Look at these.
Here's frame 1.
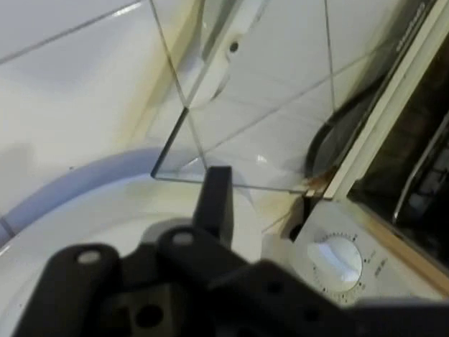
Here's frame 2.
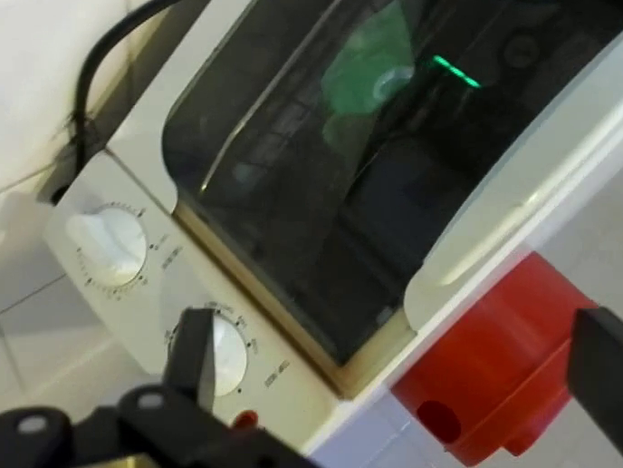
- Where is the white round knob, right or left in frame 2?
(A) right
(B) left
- B
